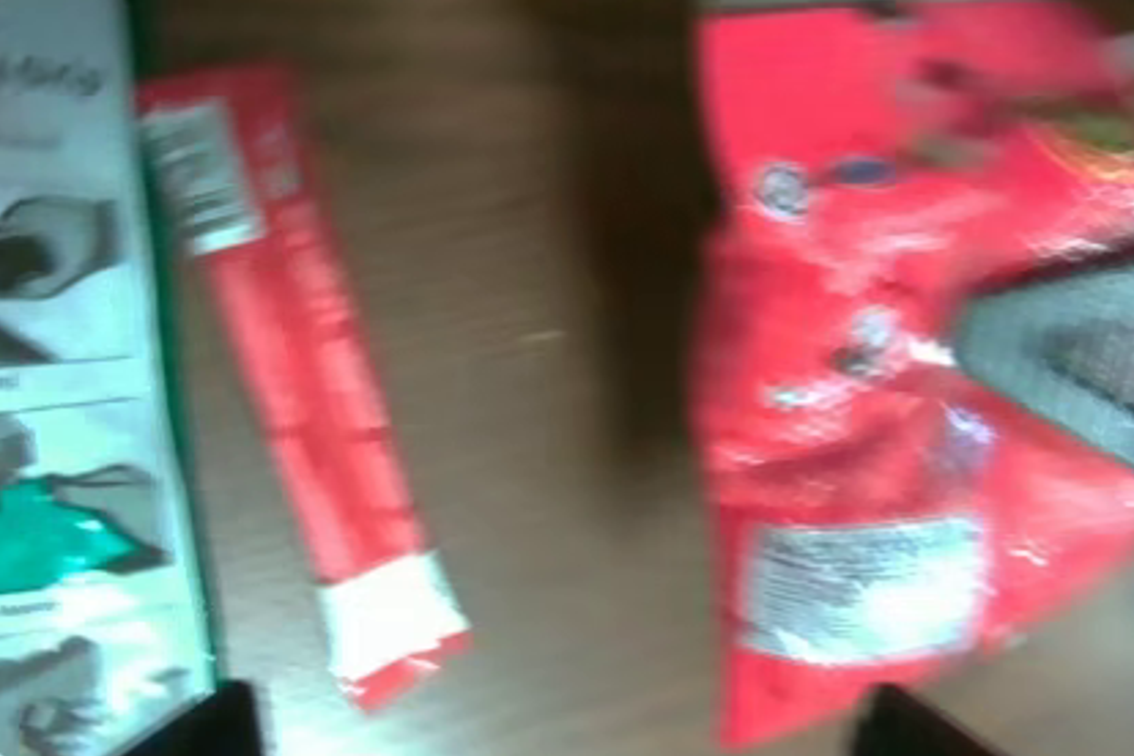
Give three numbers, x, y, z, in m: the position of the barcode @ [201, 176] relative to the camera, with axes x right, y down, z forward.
-0.079, -0.054, 0.199
